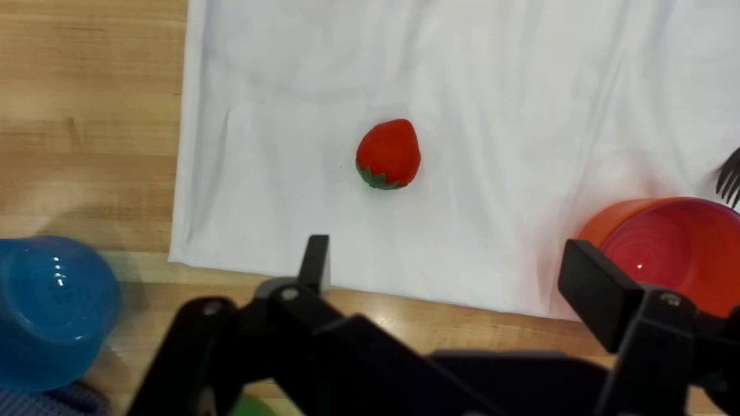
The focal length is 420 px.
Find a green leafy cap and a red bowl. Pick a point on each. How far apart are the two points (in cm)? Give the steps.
Green leafy cap: at (377, 180), depth ~ 29.5 cm
Red bowl: at (647, 255), depth ~ 33.8 cm
Offset across the image ~ 22.4 cm
Depth offset = 33.8 - 29.5 = 4.3 cm
Distance = sqrt(offset across the image**2 + depth offset**2) = sqrt(22.4**2 + 4.3**2) = 22.8 cm
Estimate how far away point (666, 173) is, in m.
0.32
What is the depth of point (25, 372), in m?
0.34
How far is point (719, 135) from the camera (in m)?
0.32
